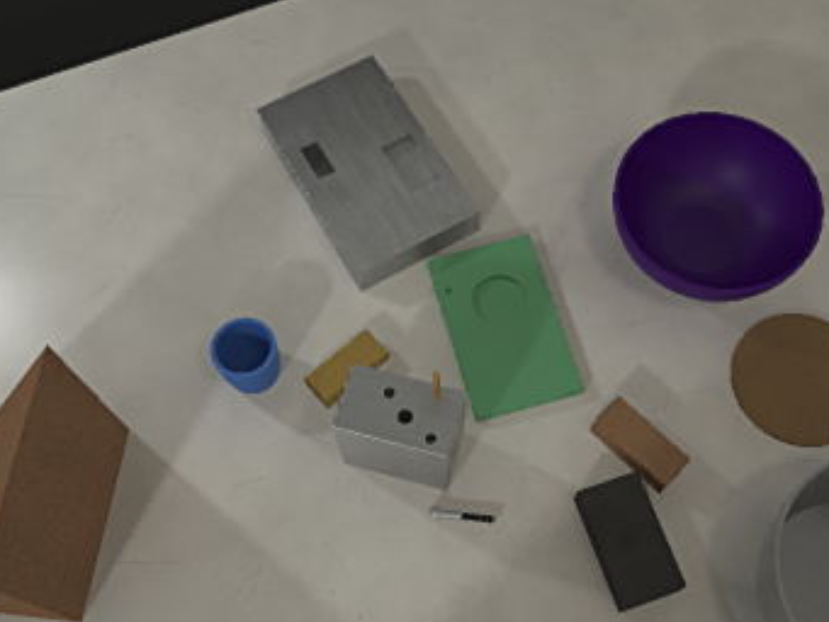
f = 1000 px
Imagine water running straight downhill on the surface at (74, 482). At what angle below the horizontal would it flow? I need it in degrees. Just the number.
90
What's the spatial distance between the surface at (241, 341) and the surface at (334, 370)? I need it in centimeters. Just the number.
6.7
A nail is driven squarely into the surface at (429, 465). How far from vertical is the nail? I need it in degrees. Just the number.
90
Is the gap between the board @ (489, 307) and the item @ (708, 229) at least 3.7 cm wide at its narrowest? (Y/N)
Y
